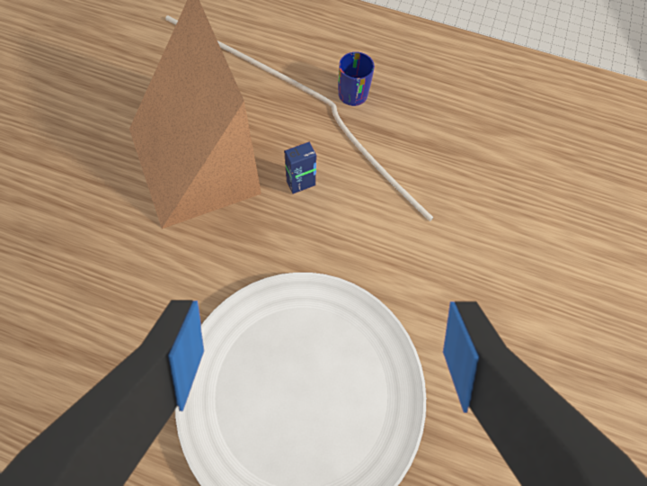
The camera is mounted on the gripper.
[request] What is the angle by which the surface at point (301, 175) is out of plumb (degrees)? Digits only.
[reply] 0
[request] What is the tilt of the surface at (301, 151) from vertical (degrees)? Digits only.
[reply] 90
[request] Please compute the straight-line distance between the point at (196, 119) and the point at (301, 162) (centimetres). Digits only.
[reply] 9
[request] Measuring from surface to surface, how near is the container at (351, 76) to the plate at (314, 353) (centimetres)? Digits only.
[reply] 18
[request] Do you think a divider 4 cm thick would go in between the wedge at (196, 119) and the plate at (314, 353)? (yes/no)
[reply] Yes
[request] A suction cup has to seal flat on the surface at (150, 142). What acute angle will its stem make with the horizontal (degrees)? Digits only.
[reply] 36
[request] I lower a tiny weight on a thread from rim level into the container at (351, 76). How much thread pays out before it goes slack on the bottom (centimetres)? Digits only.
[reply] 3
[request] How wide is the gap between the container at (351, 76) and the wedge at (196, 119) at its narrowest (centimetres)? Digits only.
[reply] 11
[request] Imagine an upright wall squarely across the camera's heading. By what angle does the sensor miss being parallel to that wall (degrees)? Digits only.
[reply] 67
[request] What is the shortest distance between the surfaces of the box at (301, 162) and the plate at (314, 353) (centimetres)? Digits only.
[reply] 8
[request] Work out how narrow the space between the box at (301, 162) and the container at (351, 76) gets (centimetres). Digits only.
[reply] 8
